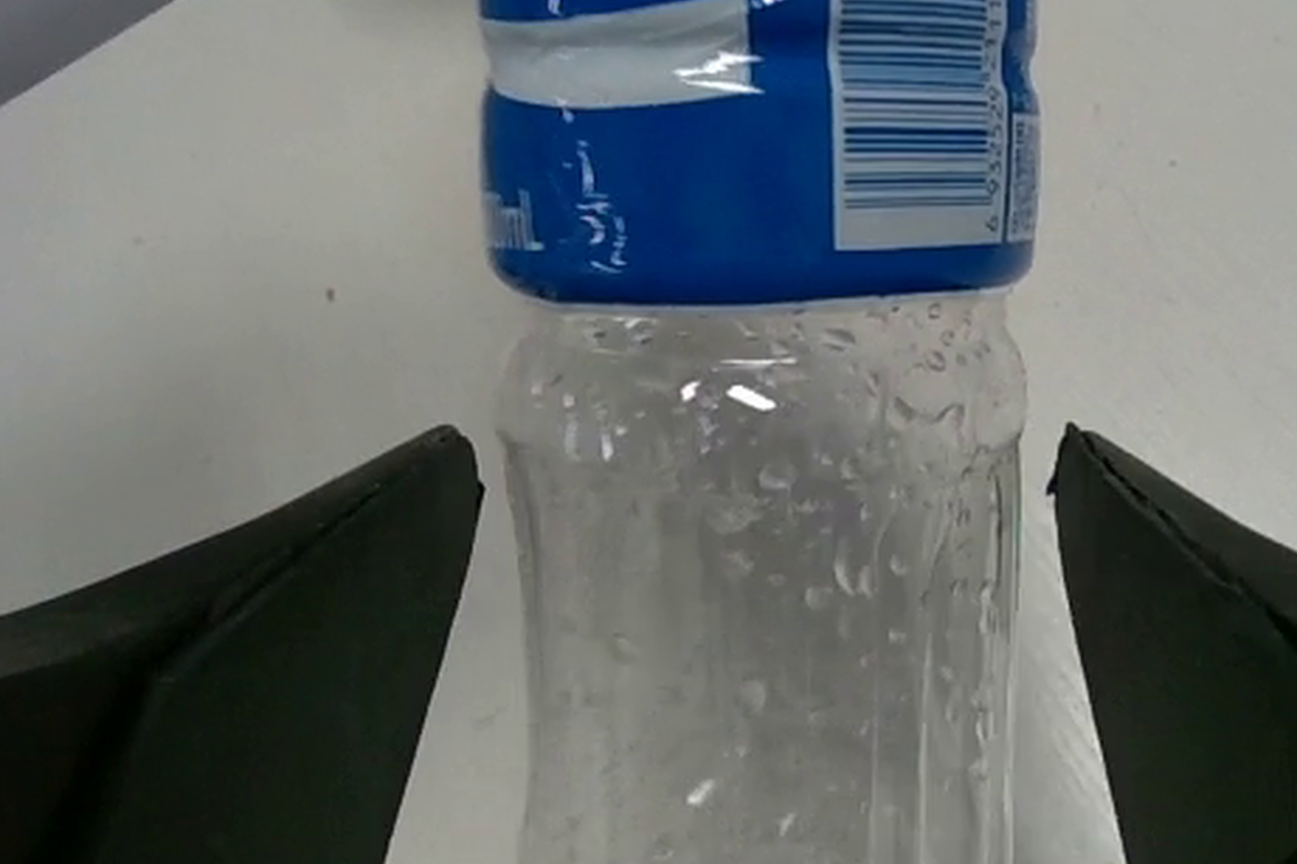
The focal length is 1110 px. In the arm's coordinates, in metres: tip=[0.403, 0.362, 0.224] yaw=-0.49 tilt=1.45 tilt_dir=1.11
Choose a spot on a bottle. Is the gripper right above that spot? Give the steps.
Bottle: at (755, 206)
Spot straight below the gripper: (764, 457)
Error right in the picture ≈ 0.012 m
Error up in the picture ≈ 0.003 m
Picture right, in the arm's axes = (cos(yaw), sin(yaw)) = (cos(-0.49), sin(-0.49)) = (0.882, -0.471)
Picture up, in the arm's axes = (-sin(yaw), cos(yaw)) = (0.471, 0.882)
Move = error right * picture right + error up * picture up = 0.012 * (0.882, -0.471) + 0.003 * (0.471, 0.882) = (0.012, -0.003) m
Goal = tip + move = (0.403, 0.362) + (0.012, -0.003) = (0.415, 0.359) m
Length of the move = sqrt(0.012^2 + (-0.003)^2) = 0.012 m
Lined up (within 0.02 m)? 0.012 < 0.02, so yes
